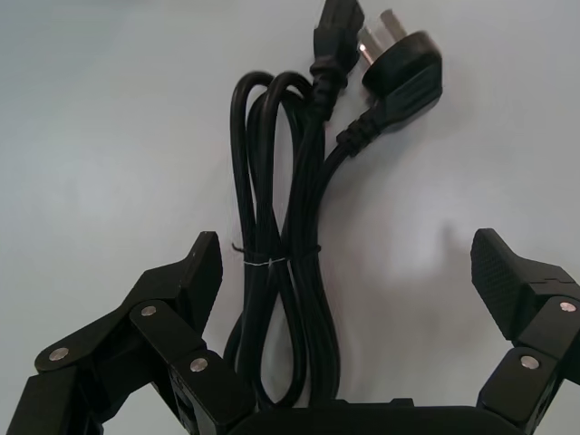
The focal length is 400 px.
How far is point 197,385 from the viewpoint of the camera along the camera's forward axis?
0.269ft

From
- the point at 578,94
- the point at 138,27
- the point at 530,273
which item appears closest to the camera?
the point at 530,273

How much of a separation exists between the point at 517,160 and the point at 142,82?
21.7 cm

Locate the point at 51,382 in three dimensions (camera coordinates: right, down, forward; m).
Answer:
(-0.051, 0.036, 0.088)

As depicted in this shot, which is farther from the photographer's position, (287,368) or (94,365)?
(287,368)

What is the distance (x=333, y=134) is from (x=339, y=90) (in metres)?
0.023

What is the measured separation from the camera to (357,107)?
0.684 ft

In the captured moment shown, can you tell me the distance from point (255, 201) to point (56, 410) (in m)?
0.129

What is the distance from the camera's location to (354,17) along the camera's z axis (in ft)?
0.638

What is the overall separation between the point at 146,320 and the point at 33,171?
0.208 metres

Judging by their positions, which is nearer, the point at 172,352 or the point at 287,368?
the point at 172,352

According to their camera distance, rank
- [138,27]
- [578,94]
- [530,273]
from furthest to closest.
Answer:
[138,27], [578,94], [530,273]

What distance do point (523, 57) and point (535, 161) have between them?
5.3 cm

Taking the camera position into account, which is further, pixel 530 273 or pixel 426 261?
pixel 426 261

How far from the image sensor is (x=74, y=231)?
0.836ft

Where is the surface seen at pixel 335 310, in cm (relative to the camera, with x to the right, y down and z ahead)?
(2.4, 4.9, 20.7)

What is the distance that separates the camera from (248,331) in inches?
7.87

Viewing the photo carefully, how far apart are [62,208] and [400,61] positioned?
0.218 metres

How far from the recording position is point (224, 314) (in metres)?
0.231

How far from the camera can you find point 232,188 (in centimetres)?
23.2

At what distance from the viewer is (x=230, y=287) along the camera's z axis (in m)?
0.231

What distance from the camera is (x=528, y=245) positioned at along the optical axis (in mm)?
185

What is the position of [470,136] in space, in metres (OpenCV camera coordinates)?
(0.092, -0.041, 0.193)
